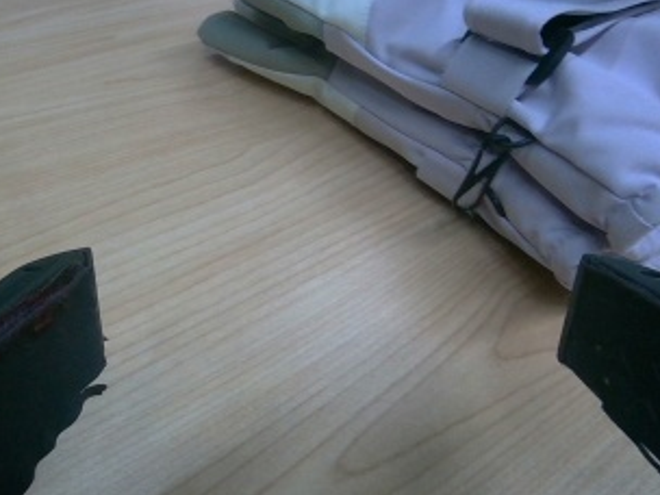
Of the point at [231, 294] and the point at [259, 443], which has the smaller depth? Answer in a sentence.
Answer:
Of the point at [231, 294] and the point at [259, 443], the lower depth value goes to the point at [259, 443].
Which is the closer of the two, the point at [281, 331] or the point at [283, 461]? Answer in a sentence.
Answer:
Between the point at [281, 331] and the point at [283, 461], the lens is nearest to the point at [283, 461].
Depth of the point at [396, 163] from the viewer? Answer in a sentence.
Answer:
Measured from the camera, the point at [396, 163] is 0.210 metres away.
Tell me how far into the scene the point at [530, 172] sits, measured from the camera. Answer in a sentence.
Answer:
The scene depth at the point at [530, 172] is 0.141 metres.
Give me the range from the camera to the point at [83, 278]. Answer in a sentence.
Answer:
From the lens, the point at [83, 278] is about 0.073 metres away.
